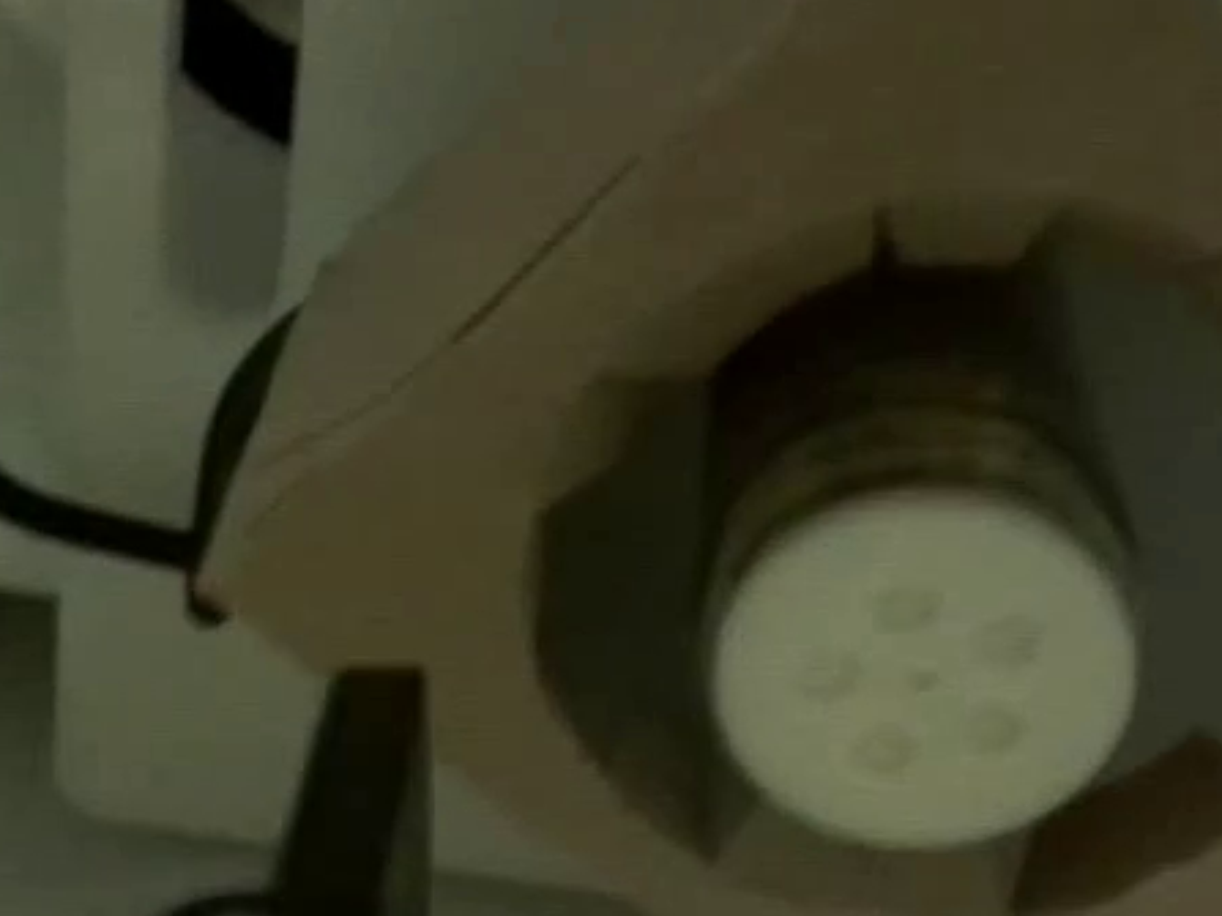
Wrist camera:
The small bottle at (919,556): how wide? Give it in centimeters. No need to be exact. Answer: Roughly 4 cm
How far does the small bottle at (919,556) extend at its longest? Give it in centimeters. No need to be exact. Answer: Roughly 6 cm
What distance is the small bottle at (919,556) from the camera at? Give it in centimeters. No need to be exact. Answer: Roughly 18 cm
